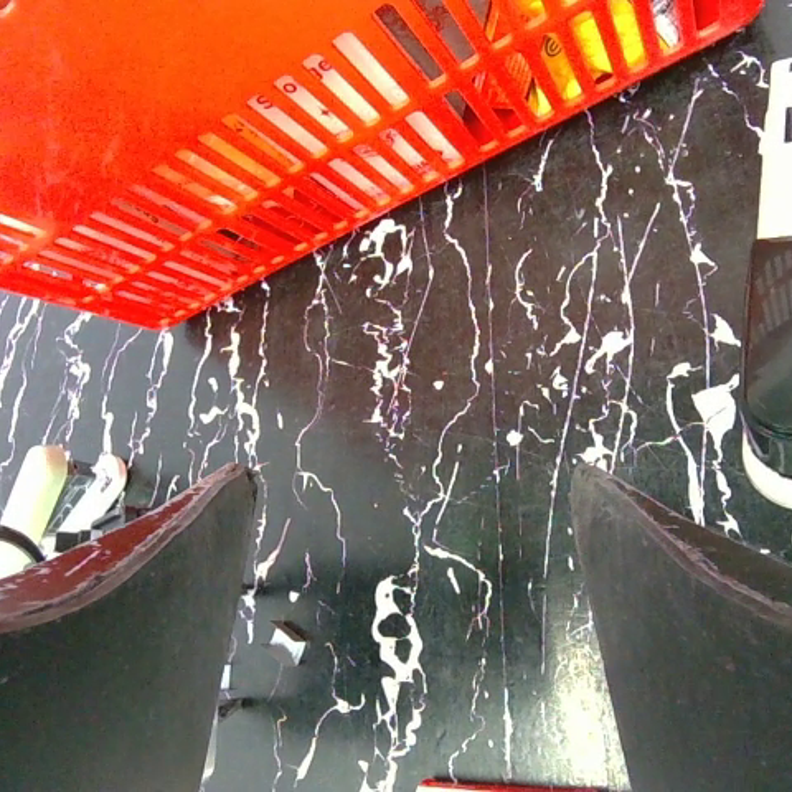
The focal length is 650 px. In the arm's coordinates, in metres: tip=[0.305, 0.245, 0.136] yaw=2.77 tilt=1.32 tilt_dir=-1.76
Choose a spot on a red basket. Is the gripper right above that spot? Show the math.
Red basket: pixel (121, 160)
Where the gripper would land: (606, 554)
Offset right in the picture ~ -0.142 m
Offset up in the picture ~ 0.165 m
Picture right, in the arm's axes = (cos(yaw), sin(yaw)) = (cos(2.77), sin(2.77)) = (-0.932, 0.363)
Picture up, in the arm's axes = (-sin(yaw), cos(yaw)) = (-0.363, -0.932)
Move = offset right * picture right + offset up * picture up = -0.142 * (-0.932, 0.363) + 0.165 * (-0.363, -0.932) = (0.072, -0.205) m
Goal = tip + move = (0.305, 0.245) + (0.072, -0.205) = (0.377, 0.040) m
Distance to move = sqrt(0.072**2 + (-0.205)**2) = 0.217 m
Lined up (within 0.02 m)? 0.217 >= 0.02, so no
